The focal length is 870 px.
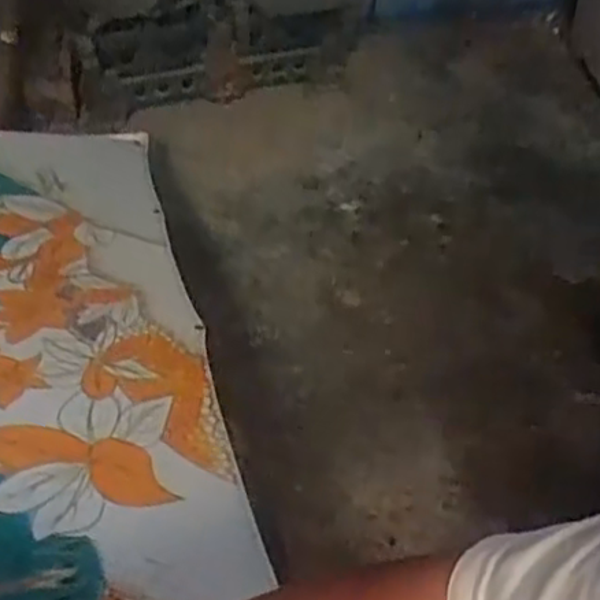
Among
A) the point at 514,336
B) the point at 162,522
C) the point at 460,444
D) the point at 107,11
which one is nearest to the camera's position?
the point at 162,522

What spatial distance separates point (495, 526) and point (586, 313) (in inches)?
12.50

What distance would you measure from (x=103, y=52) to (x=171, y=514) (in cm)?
95.2

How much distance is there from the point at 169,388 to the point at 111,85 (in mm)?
800

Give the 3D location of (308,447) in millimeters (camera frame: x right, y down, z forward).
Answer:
(10, 166, 967)

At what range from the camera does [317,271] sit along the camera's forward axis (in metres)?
1.17

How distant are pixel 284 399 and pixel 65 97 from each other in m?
0.63

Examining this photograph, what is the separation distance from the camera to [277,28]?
138.4 centimetres

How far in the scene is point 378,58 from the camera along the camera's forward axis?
1426 millimetres

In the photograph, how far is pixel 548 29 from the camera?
1515 millimetres

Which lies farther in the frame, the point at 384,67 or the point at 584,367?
the point at 384,67

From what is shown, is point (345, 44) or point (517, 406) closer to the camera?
point (517, 406)

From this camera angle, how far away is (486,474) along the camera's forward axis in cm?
98.9

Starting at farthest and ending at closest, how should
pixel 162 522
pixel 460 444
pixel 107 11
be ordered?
pixel 107 11 > pixel 460 444 > pixel 162 522

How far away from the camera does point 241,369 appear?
3.347 ft

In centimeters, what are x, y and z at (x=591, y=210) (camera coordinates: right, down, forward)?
(41.6, -12.7, 126.8)

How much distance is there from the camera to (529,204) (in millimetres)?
1265

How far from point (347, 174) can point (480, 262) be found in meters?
0.26

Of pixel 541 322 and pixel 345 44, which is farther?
pixel 345 44

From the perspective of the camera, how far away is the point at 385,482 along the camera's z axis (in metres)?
0.95

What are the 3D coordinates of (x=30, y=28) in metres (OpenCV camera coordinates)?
(-0.457, -0.460, 1.479)

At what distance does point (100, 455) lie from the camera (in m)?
0.67

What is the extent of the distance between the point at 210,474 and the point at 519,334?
0.56 meters
